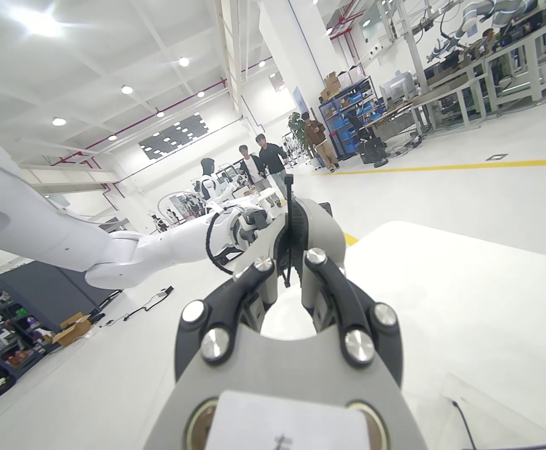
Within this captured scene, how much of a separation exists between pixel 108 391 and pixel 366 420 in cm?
280.5

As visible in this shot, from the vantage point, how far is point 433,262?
0.441 metres

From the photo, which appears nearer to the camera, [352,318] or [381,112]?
[352,318]

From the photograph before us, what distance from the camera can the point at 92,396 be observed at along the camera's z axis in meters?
1.720

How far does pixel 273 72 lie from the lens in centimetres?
636.4

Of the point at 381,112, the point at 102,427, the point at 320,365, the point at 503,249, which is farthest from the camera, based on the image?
the point at 381,112

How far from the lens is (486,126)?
8.676 feet

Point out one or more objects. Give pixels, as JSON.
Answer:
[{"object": "zip tie", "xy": [289, 208]}]

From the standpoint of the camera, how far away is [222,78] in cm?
665.2

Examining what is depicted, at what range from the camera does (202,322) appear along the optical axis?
65 mm

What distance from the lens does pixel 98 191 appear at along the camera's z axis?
19.829 feet

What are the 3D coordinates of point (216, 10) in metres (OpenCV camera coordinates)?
(-1.700, -4.632, 4.400)

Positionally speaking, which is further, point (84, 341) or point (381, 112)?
point (381, 112)

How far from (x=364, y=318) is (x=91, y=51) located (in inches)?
244.16

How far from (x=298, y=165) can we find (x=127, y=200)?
5744mm

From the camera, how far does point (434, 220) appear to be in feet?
5.144

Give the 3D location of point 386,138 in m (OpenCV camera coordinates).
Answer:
(1.956, -1.450, 3.807)
